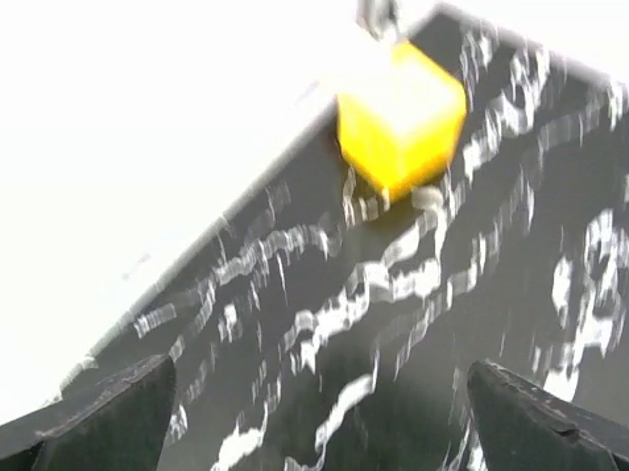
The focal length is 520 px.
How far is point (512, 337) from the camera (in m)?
0.32
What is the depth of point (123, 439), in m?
0.11
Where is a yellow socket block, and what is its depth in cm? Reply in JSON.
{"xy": [401, 107], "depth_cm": 32.5}
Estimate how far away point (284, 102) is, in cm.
40.7
